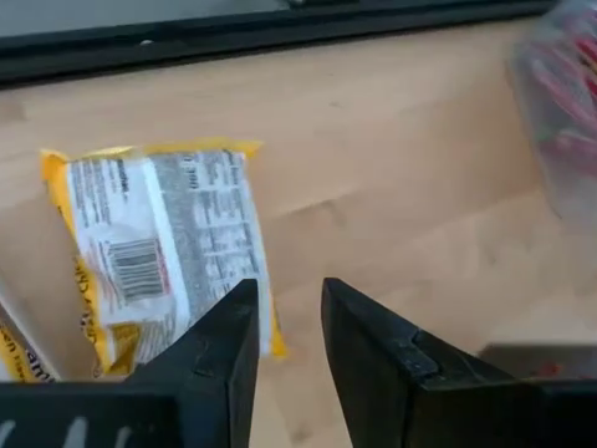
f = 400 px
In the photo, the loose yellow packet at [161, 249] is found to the left of the gripper.
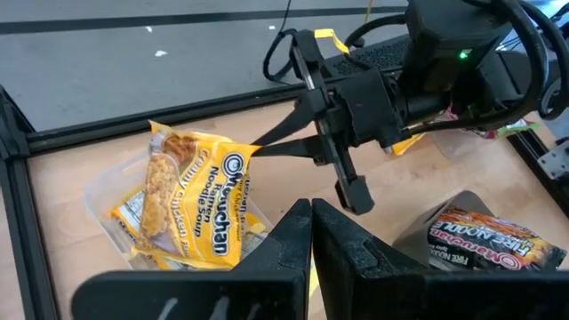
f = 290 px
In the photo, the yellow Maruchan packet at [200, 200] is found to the left of the gripper.
